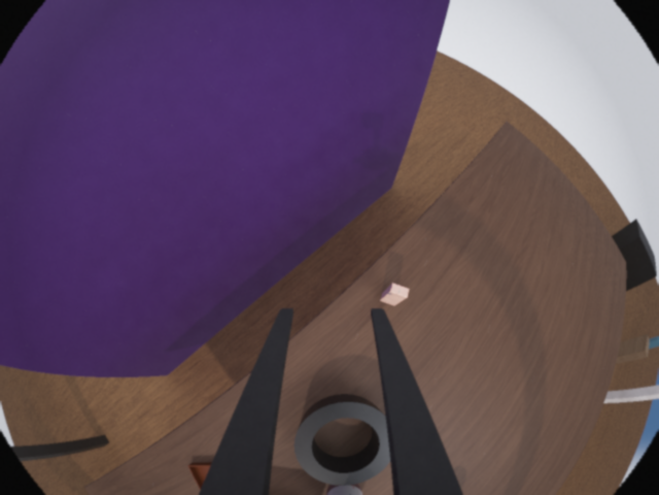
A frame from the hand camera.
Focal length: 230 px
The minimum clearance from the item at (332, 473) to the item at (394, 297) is 0.132 m.
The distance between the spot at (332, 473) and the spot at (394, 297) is 0.230 m.
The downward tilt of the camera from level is 66 deg.
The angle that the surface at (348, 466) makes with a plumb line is 0 deg.
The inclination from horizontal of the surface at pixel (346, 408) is 0 deg.
